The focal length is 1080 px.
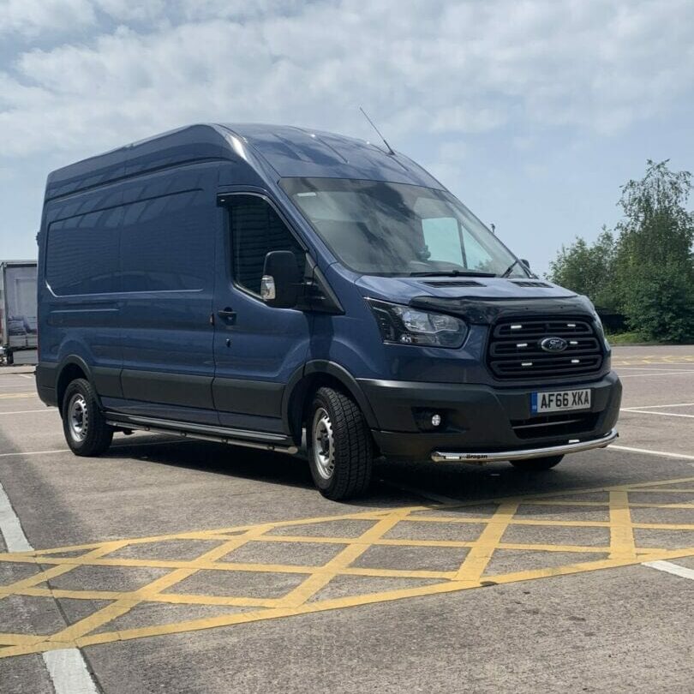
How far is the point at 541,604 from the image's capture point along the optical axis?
15.2ft

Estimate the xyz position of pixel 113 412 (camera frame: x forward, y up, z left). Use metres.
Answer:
(10.16, -0.62, 2.20)

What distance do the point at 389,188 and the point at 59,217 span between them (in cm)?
456

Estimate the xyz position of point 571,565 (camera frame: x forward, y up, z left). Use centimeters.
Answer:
(529, -107, -110)

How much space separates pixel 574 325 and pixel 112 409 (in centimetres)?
478

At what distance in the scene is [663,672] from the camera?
3758mm

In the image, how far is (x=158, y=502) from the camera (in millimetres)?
7699

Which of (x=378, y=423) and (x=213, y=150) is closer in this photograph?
(x=378, y=423)

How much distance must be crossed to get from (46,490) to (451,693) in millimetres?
5451

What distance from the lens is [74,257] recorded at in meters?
10.9

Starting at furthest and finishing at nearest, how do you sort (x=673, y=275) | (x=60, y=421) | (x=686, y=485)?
1. (x=673, y=275)
2. (x=60, y=421)
3. (x=686, y=485)

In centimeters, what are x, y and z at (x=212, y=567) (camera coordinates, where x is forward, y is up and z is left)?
(559, -114, 69)

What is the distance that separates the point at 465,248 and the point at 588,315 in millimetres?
1188

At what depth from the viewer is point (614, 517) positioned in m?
6.52

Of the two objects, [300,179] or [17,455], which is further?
[17,455]

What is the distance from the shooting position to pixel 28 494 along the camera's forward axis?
819cm

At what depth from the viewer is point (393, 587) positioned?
5.03 m

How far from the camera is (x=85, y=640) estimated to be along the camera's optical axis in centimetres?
439

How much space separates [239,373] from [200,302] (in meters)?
0.77

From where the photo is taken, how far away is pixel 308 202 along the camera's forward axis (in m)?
7.66

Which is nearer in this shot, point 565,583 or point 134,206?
point 565,583

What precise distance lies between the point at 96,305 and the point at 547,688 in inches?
292

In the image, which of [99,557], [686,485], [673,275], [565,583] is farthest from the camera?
[673,275]
